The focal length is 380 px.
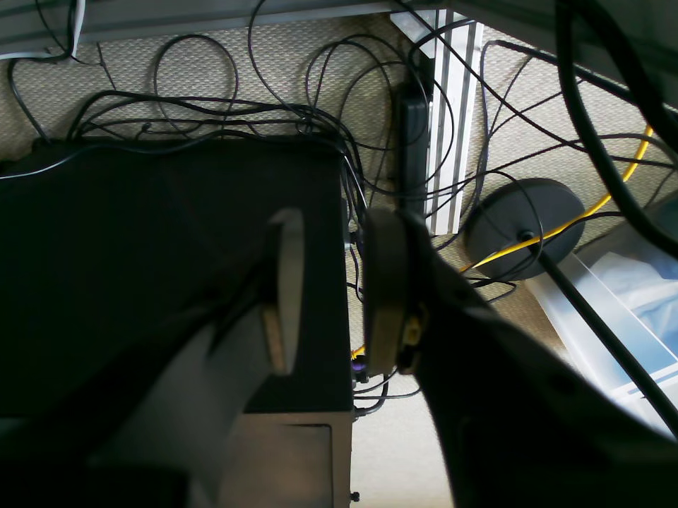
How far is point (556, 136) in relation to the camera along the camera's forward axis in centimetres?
62.0

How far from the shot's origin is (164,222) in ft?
1.374

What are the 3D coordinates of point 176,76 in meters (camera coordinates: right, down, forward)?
(-0.239, -0.262, 0.569)

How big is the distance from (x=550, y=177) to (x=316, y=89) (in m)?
0.433

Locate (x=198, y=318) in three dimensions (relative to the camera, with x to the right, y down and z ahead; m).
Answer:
(-0.028, 0.013, 0.076)

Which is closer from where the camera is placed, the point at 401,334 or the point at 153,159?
the point at 401,334

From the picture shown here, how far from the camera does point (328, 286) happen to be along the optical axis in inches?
12.71

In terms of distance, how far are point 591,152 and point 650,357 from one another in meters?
0.594

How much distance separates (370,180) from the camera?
0.660 m

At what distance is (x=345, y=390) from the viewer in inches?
9.49

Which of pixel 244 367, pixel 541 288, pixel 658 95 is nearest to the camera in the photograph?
pixel 244 367

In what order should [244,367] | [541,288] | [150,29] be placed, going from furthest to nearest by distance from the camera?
[541,288]
[150,29]
[244,367]

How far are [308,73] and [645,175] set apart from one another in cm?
62.0

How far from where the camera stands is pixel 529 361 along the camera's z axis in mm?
63

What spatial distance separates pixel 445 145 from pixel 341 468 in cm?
47.6

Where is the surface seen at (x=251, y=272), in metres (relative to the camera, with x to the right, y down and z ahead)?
(-0.021, 0.005, 0.092)

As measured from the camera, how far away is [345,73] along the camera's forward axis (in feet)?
1.853

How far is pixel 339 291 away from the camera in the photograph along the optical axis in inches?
12.47

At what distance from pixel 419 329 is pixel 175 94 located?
615mm

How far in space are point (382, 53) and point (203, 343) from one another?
1.876 feet

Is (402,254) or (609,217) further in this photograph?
(609,217)

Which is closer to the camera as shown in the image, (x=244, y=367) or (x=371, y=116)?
(x=244, y=367)

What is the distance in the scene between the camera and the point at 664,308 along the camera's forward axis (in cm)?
64.5
